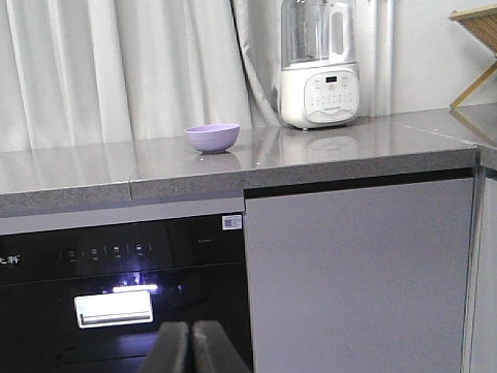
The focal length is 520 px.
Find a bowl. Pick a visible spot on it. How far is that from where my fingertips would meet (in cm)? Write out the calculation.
Where the fingertips would meet: pixel (193, 360), depth ≈ 12.0 cm
Bowl: pixel (211, 138), depth ≈ 120.7 cm
Forward = object depth − fingertip depth = 120.7 − 12.0 = 108.7 cm
Right of the fingertips ≈ 4.3 cm
Down from the fingertips ≈ -24.6 cm
Distance = √(forward² + right² + down²) = √(108.7² + 4.3² + (-24.6)²) = 111.5 cm
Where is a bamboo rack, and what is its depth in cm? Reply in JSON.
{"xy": [496, 25], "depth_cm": 133.4}
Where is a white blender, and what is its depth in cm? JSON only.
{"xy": [319, 83], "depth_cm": 139.8}
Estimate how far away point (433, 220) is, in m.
1.072
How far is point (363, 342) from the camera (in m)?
1.169
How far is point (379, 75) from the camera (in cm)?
158.6
